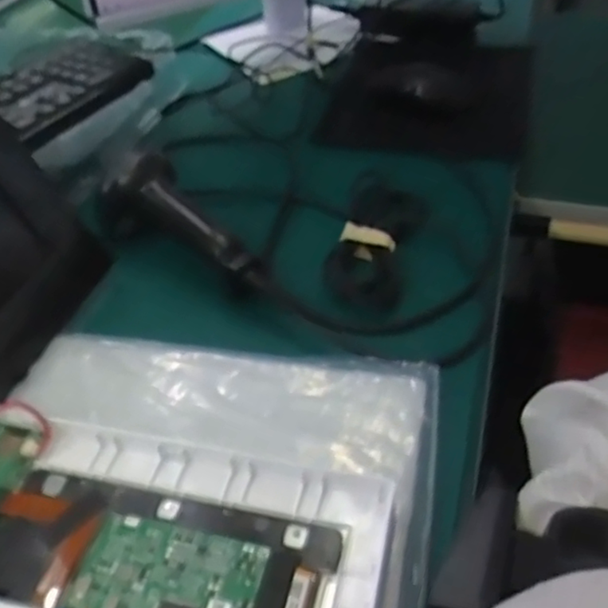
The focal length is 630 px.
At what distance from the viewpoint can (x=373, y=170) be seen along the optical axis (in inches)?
22.57

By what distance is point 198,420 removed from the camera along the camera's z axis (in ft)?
1.277

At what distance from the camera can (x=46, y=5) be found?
0.740 meters

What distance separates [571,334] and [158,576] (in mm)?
1131

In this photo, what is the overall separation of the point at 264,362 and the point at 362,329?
3.14 inches

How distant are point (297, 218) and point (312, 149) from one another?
0.100 metres

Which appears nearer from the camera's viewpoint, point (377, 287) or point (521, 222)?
point (377, 287)

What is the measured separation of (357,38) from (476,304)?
52.3 centimetres

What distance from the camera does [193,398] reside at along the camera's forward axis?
402mm

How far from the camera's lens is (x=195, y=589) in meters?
0.303

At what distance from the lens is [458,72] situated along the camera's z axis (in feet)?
2.142

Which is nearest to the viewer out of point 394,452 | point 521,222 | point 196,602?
point 196,602

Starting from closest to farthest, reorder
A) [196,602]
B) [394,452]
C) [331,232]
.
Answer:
[196,602], [394,452], [331,232]

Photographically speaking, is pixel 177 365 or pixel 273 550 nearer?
pixel 273 550

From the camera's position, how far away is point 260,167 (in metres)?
0.591

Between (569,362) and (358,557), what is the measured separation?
1068mm

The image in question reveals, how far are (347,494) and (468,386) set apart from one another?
11.4 cm

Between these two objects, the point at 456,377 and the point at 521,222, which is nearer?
the point at 456,377

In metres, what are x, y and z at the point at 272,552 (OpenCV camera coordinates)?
(-0.015, 0.123, 0.313)

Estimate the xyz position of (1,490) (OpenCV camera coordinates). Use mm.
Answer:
(-170, 105, 358)

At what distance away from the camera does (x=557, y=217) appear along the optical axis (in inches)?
23.31

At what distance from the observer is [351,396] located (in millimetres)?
393

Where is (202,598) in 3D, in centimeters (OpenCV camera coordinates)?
(-4.8, 14.0, 30.0)
